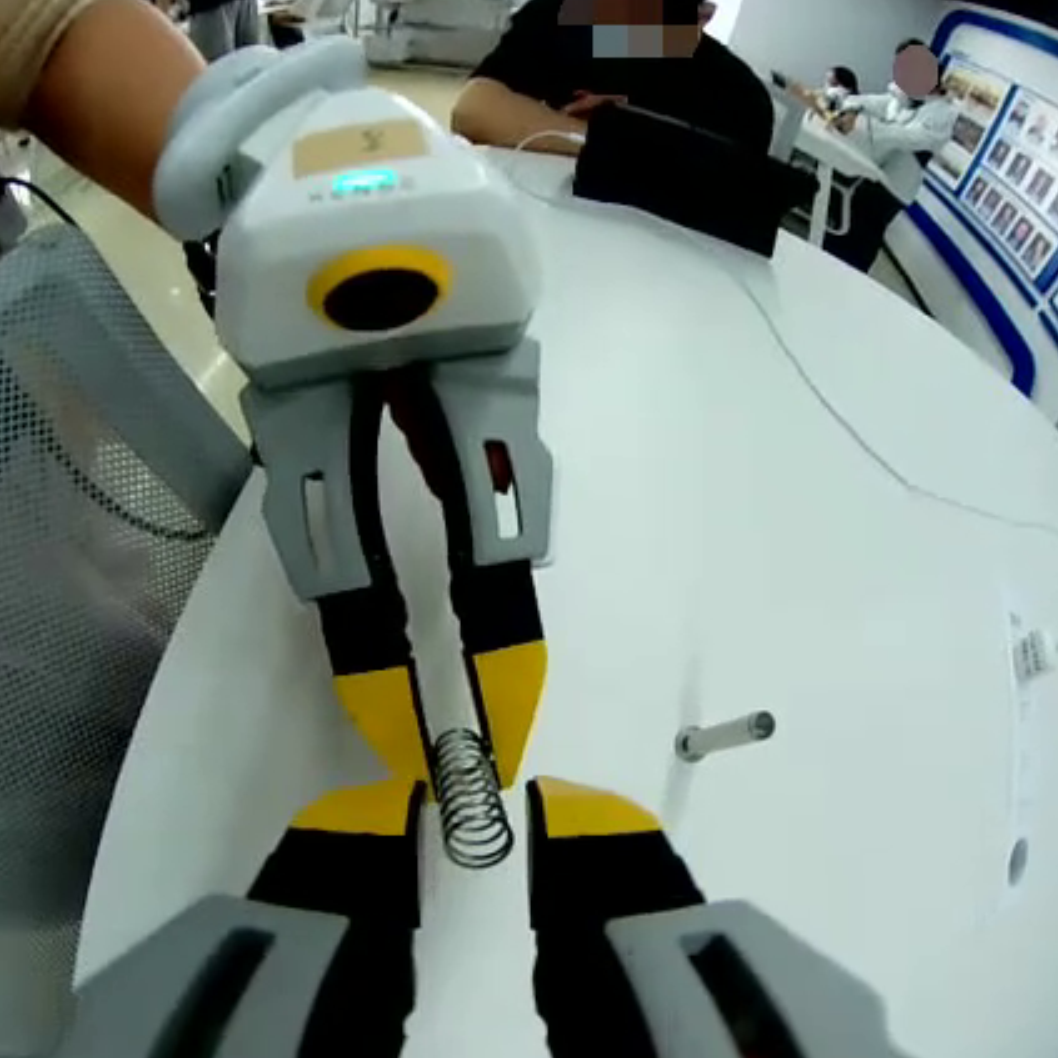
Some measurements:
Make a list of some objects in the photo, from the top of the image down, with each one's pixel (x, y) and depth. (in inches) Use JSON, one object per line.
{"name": "black laptop", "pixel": [679, 171], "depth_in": 15.5}
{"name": "metal cylinder", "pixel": [694, 744], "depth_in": 7.9}

